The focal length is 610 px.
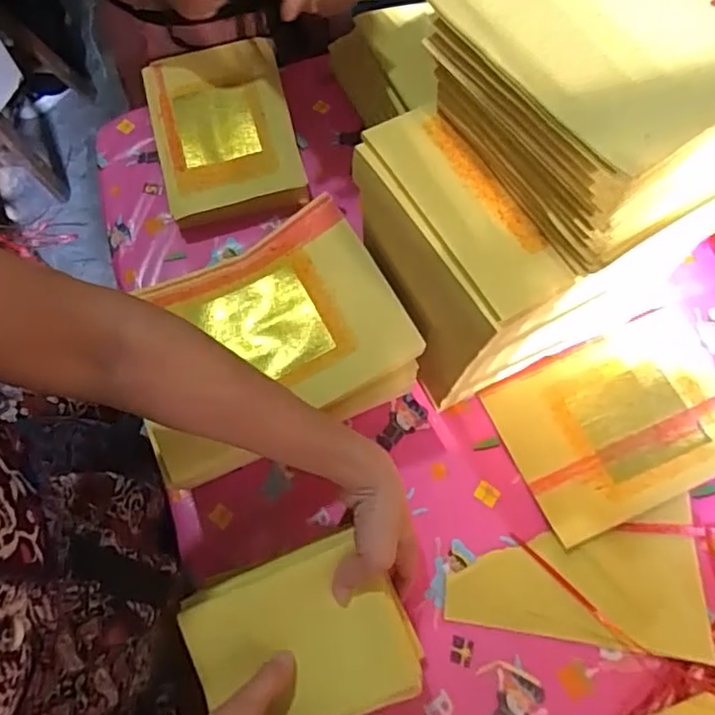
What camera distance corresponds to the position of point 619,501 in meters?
0.624

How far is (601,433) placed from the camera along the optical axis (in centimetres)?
64.2

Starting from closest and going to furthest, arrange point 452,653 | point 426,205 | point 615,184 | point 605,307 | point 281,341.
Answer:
1. point 615,184
2. point 426,205
3. point 281,341
4. point 452,653
5. point 605,307

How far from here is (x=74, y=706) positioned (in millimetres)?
407

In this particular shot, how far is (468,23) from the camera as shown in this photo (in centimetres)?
32.2

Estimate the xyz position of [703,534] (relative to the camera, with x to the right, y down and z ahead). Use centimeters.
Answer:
(31.0, 14.9, 61.7)

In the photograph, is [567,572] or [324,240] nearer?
[324,240]

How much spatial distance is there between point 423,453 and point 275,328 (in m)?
0.210

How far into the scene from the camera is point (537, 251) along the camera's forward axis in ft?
1.287

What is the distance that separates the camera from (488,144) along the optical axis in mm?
389

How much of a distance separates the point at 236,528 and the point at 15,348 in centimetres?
37.0

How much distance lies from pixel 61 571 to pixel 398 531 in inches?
9.94

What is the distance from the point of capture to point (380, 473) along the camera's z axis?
18.90 inches

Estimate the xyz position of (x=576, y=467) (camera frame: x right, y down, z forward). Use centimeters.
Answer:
(20.6, 9.6, 63.4)

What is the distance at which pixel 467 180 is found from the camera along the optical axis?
1.322 feet

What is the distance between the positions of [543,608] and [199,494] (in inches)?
13.09

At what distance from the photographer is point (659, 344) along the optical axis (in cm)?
66.9

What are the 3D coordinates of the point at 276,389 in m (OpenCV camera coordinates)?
(-0.058, 0.017, 0.423)

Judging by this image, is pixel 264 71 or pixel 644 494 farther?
pixel 264 71

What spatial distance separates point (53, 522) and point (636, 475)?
0.521 meters

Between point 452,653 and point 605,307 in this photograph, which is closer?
point 452,653

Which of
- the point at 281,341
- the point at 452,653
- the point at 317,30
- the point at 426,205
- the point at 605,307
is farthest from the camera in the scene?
the point at 317,30

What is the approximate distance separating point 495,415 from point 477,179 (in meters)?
0.303
